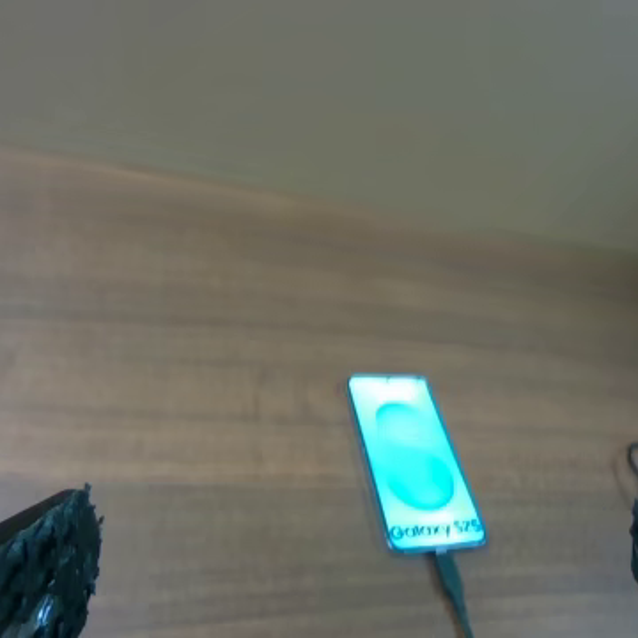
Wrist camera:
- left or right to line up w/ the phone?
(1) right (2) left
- 1
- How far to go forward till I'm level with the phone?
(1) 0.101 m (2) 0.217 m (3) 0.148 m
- 2
